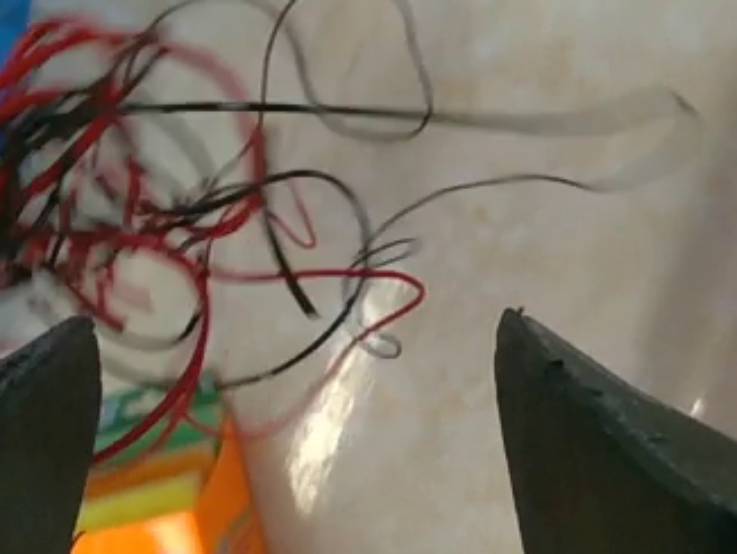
quick q: pixel [620, 459] farther from cam than pixel [336, 76]?
no

quick q: pixel [527, 210] farther from cam than pixel [66, 359]?
yes

Estimate how far from the lens pixel [552, 91] is. Measure in centimetres. Number only.
38

